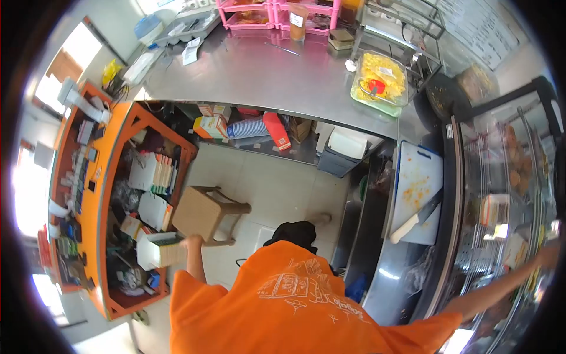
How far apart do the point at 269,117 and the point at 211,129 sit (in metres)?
0.497

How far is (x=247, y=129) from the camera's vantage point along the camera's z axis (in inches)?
51.46

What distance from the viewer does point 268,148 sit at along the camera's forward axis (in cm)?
138.7

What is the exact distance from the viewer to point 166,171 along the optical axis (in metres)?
1.161

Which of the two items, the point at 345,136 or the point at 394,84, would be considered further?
the point at 345,136

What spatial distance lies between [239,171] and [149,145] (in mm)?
806

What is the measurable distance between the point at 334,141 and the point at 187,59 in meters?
0.911

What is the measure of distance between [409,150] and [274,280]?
0.615 meters

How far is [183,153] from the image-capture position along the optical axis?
52.16 inches

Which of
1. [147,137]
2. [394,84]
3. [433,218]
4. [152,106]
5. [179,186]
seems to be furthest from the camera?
[179,186]

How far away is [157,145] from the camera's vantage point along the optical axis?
1107mm

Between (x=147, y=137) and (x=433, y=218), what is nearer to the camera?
(x=433, y=218)

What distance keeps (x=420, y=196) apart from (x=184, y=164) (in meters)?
1.616

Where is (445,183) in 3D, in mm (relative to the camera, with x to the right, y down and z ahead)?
(570, 19, 500)

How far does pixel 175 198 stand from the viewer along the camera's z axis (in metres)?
1.283

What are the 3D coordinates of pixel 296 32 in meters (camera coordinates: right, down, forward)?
(0.013, -0.679, 0.646)

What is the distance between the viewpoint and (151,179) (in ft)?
3.368

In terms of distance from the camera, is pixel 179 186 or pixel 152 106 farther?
pixel 179 186

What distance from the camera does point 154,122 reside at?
0.852 metres

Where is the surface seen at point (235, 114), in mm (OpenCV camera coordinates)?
(-519, -558, 1466)

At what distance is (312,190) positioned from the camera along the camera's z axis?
142.2 centimetres

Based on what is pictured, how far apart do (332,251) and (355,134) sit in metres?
0.845

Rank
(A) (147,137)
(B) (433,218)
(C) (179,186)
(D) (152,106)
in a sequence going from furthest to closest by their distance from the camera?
(C) (179,186)
(A) (147,137)
(D) (152,106)
(B) (433,218)
